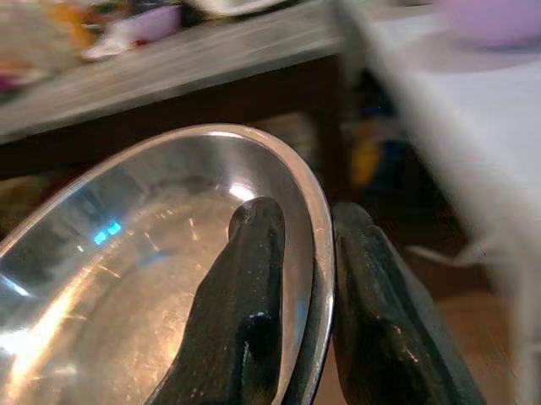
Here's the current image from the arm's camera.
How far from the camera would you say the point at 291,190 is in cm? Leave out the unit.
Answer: 11.6
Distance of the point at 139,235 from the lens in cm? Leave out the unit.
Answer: 18.2
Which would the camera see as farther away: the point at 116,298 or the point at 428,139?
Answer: point at 428,139
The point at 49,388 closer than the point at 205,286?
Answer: no
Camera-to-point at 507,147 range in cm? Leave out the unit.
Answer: 20.4
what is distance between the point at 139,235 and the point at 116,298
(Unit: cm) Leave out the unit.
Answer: 3.3
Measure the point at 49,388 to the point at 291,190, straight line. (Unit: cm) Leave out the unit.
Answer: 13.5
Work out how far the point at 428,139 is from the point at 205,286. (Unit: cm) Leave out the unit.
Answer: 23.4
